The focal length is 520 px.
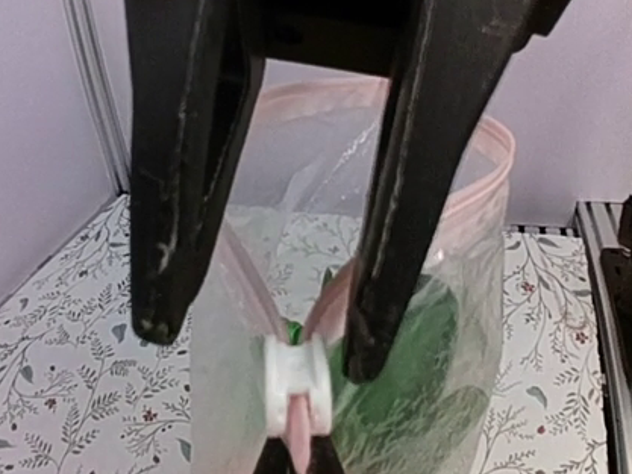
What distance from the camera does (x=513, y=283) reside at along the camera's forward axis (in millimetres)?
557

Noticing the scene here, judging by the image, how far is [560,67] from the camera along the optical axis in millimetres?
575

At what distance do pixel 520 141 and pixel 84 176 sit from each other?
2.166 feet

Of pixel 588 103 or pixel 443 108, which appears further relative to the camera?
pixel 588 103

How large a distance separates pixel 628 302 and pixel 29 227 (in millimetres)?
769

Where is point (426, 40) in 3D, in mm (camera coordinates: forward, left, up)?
(65, -15, 26)

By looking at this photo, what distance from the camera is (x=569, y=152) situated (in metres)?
0.64

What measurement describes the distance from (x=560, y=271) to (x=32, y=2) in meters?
0.79

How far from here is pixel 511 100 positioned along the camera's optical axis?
614mm

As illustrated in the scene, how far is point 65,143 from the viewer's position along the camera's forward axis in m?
0.72

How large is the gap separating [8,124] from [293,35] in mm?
650

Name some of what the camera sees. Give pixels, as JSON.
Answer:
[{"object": "pink zipper", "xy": [340, 288]}]

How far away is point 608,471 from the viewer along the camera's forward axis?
1.159 feet

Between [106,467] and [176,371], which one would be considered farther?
[176,371]

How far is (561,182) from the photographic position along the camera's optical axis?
663 millimetres

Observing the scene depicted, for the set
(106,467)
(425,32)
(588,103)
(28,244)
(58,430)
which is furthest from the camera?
(28,244)

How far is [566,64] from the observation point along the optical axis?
0.57 metres

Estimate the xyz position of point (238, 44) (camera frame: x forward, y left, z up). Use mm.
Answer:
(94, 15, 37)
